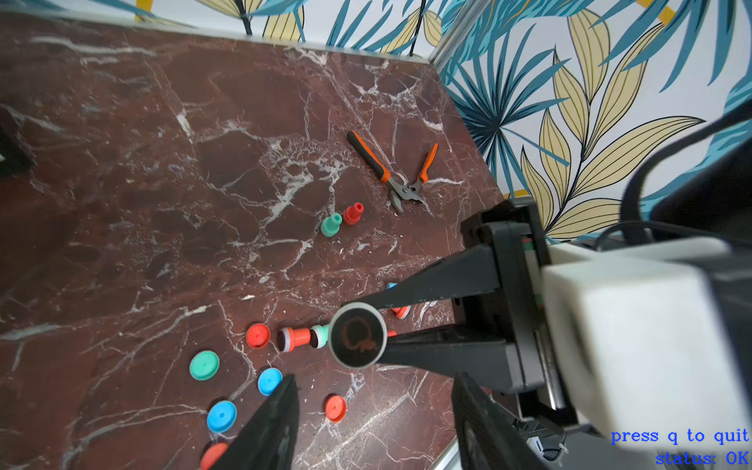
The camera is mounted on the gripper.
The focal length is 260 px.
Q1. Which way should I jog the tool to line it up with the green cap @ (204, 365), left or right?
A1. Left.

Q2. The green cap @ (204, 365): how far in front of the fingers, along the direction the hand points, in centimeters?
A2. 13.2 centimeters.

